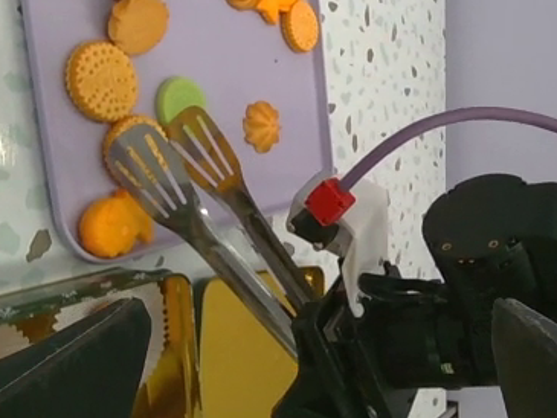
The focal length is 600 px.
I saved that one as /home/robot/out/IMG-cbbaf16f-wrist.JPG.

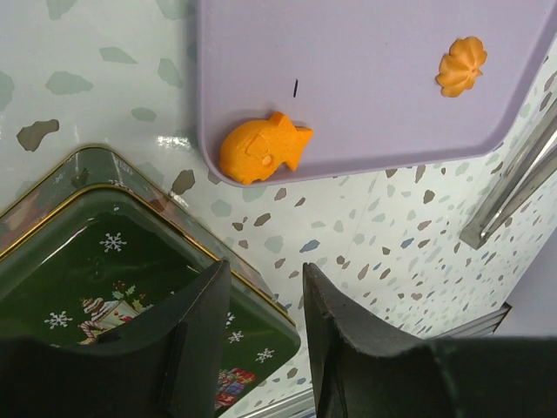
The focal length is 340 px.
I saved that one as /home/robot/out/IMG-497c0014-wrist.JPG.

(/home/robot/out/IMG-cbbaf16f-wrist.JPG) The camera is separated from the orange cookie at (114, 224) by 0.357 m.
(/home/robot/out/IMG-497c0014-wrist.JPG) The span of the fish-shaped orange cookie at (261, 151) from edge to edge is 0.035 m.
